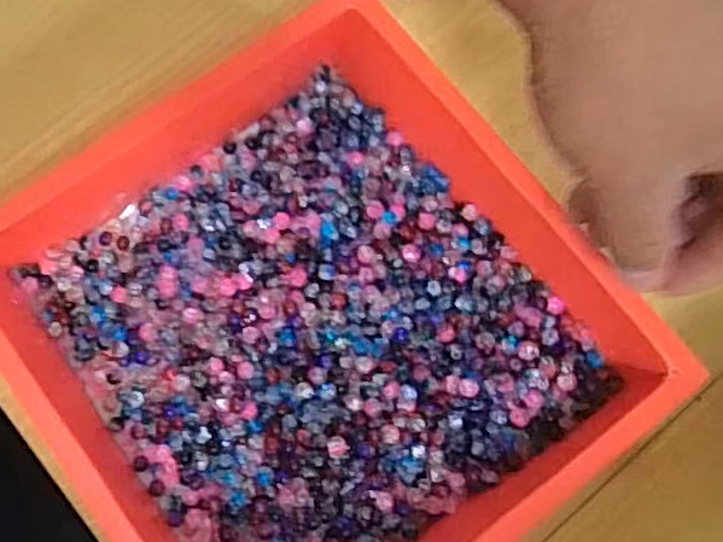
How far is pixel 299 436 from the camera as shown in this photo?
346 mm

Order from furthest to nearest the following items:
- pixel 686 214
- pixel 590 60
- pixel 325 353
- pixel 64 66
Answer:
pixel 64 66, pixel 325 353, pixel 686 214, pixel 590 60

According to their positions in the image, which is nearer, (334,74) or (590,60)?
(590,60)

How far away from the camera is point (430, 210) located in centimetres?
38.4

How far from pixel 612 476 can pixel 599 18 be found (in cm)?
23.0

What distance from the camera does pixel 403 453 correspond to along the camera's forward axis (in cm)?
35.0

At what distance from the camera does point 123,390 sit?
34.8cm

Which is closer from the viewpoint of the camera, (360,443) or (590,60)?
(590,60)

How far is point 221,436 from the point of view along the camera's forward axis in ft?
1.122

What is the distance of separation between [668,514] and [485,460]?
99mm

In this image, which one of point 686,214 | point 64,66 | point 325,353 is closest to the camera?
point 686,214

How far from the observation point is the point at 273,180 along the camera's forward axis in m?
0.383

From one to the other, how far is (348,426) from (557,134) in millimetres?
156

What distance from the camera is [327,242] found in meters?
0.370

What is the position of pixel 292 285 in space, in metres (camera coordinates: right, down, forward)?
(-0.034, 0.007, 0.361)

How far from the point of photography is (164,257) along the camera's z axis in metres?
0.362

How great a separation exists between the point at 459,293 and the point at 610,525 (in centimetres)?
13.1

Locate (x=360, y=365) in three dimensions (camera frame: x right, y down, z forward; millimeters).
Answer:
(-2, 43, 351)

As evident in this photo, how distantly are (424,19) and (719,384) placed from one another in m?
0.239

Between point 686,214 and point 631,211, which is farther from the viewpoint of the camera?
point 686,214

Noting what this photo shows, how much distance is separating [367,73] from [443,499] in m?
0.219

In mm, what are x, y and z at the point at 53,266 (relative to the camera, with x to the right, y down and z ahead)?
(-151, -2, 353)

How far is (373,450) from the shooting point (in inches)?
13.73
